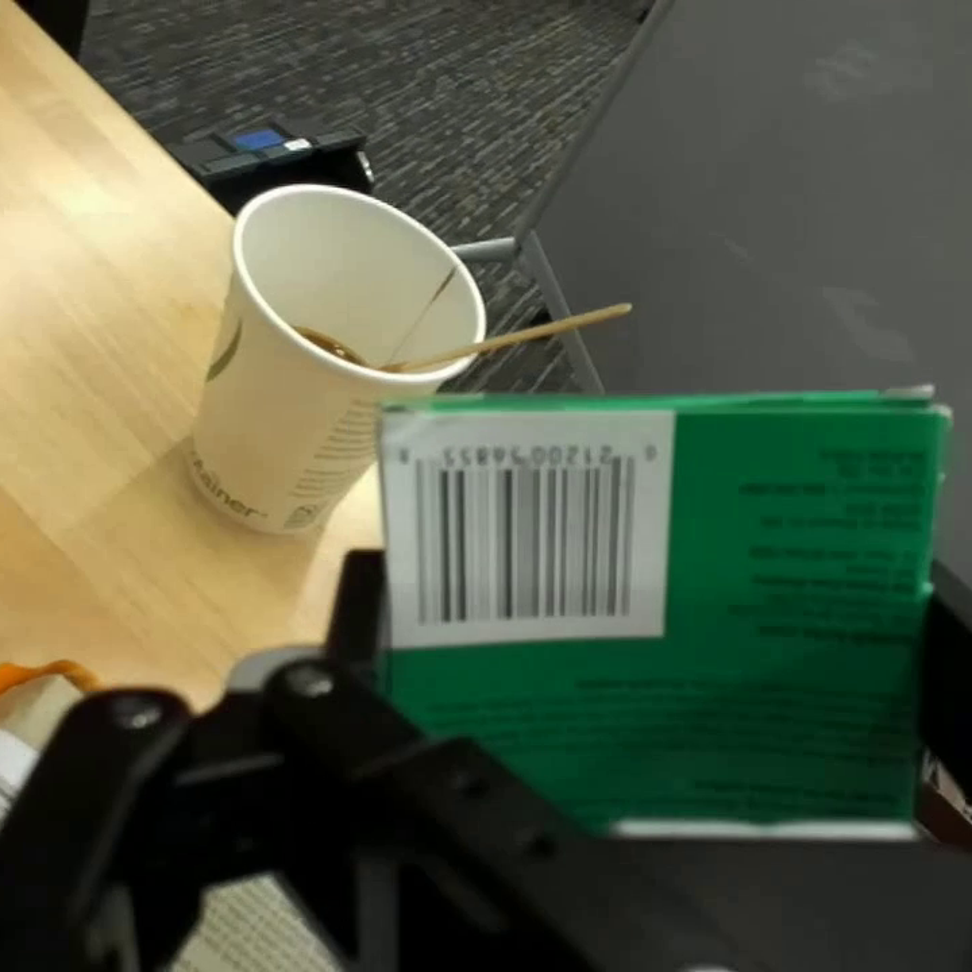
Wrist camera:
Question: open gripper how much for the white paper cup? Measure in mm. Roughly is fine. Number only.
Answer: 75

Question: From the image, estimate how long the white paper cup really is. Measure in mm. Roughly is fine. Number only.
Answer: 121

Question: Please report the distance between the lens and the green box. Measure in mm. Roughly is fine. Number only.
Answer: 148

